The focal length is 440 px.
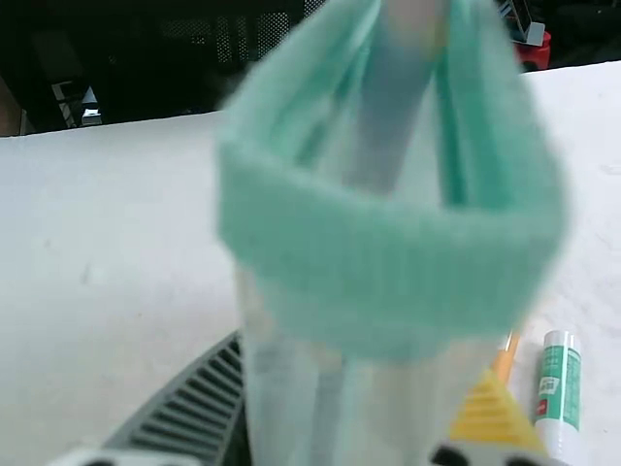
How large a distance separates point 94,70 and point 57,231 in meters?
0.309

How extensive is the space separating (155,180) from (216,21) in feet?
0.804

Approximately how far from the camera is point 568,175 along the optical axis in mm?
392

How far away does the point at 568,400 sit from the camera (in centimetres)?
22.9

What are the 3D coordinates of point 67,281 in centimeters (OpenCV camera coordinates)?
(-16.5, 3.2, 29.7)

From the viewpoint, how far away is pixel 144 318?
0.277m

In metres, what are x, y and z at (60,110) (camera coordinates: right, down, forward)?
(-0.722, -0.355, 1.266)

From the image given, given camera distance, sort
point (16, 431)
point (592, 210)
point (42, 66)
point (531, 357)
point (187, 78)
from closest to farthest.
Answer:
point (16, 431), point (531, 357), point (592, 210), point (187, 78), point (42, 66)

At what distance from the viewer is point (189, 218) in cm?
34.5

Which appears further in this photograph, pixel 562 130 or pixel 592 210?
pixel 562 130

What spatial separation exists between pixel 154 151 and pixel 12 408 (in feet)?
0.806

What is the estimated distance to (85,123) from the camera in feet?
2.092

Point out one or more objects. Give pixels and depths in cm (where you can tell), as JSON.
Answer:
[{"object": "glue stick", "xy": [561, 388], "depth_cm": 23.3}, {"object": "pouch", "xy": [388, 251]}, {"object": "orange pencil", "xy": [505, 351], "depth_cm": 26.1}]

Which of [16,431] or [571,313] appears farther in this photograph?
[571,313]

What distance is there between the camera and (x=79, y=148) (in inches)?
16.17

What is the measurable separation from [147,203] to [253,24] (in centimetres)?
28.9

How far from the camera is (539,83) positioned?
53.3 centimetres

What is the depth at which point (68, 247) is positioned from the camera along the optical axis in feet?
1.048
